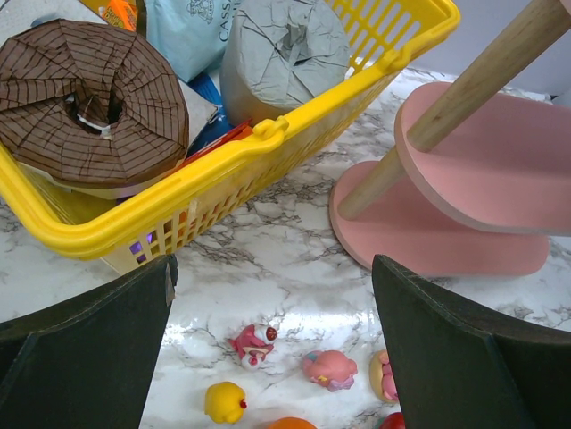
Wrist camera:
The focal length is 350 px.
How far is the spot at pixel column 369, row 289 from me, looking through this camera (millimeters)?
483
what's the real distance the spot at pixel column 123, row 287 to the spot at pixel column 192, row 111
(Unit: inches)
10.5
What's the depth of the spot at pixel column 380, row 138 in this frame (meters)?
0.605
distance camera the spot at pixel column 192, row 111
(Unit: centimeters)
33.6
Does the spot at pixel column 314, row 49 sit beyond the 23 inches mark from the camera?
Nope
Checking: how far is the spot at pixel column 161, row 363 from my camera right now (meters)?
0.374
